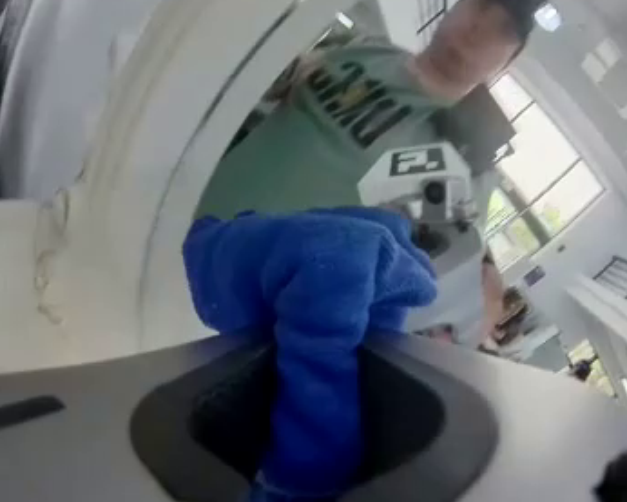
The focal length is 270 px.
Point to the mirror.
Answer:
(513, 142)

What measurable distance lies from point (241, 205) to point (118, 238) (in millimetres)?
458

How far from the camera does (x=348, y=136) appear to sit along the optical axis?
0.55 m

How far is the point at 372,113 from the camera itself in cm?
53.4

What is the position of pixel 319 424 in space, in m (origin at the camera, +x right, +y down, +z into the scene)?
(0.002, 0.062, 0.093)

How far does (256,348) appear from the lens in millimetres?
89

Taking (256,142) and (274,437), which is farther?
(256,142)

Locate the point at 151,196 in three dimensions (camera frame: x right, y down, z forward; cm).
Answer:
(-10.1, -3.0, 15.3)

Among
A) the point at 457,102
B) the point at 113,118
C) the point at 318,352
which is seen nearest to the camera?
the point at 318,352

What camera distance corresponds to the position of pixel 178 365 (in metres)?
0.07

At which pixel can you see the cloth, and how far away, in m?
(308, 325), 0.088 m

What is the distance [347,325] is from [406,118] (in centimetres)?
56.4

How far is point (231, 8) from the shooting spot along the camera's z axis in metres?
0.09

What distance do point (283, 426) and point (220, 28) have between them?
0.554ft

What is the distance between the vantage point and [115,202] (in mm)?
146

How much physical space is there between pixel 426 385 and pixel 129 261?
18.7 cm

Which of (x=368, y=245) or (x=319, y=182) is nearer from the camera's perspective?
(x=368, y=245)

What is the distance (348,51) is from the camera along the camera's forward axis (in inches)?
20.73

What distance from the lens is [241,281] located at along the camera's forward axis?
0.10 metres
